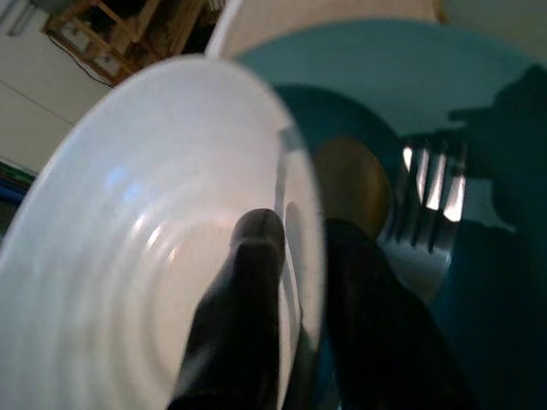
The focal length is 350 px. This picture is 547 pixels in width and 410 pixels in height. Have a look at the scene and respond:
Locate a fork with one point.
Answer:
(429, 181)

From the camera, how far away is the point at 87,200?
171 millimetres

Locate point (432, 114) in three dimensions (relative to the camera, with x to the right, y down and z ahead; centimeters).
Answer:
(5.4, -2.9, 11.9)

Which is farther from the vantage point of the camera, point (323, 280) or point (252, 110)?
point (252, 110)

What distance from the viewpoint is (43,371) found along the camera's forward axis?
0.152 meters

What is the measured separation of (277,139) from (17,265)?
0.144 m

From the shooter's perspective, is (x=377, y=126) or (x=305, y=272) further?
(x=377, y=126)

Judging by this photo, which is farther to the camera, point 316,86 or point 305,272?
point 316,86

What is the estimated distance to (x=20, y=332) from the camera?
15.5cm

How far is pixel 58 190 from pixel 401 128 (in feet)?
0.507

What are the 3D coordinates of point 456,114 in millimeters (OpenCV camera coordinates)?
(60, -28, 114)

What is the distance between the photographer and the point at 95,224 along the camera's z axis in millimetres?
174

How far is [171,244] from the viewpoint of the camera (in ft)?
0.552

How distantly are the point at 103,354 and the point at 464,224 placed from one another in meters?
0.158

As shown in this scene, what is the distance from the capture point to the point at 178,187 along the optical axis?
0.165 metres

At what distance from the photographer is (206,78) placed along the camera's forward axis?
0.394ft

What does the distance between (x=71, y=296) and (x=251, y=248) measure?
136mm

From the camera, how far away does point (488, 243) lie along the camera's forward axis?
0.328 ft
